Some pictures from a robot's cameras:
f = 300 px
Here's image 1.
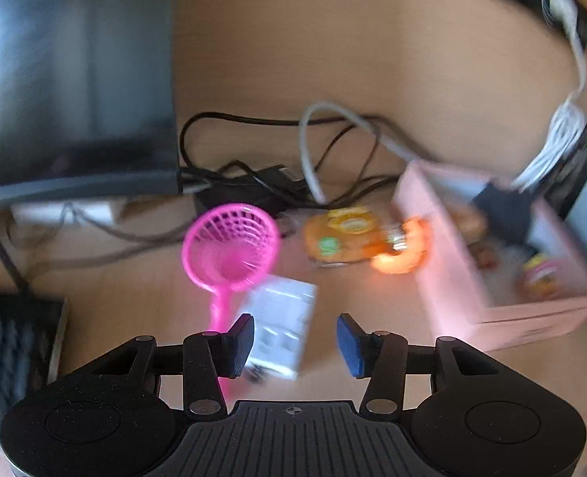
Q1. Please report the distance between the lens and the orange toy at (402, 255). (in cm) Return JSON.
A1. {"answer_cm": 25.2}

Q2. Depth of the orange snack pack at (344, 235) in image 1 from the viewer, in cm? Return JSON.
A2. {"answer_cm": 26.4}

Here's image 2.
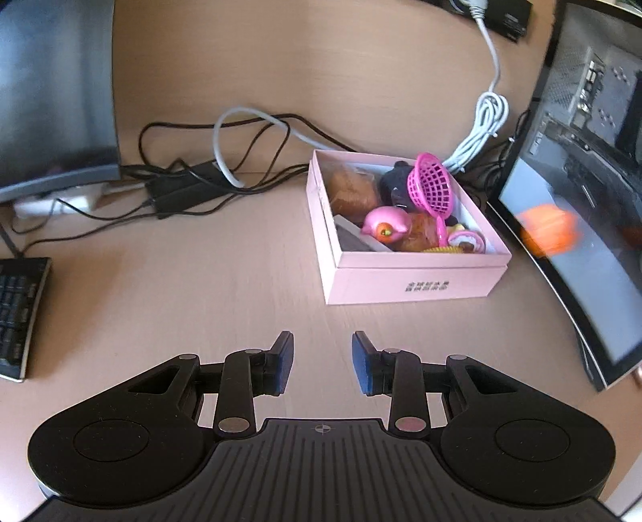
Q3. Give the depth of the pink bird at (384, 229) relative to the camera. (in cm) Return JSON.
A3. {"answer_cm": 27.5}

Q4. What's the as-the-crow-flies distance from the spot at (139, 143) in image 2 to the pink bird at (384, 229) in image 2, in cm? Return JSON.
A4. {"answer_cm": 35.9}

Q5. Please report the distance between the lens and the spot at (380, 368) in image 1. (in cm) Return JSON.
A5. {"answer_cm": 7.8}

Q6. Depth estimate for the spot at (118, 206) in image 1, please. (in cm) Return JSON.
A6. {"answer_cm": 30.0}

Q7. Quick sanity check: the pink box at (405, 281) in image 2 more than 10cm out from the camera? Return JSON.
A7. {"answer": true}

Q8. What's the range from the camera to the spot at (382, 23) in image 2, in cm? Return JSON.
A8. {"answer_cm": 29.0}

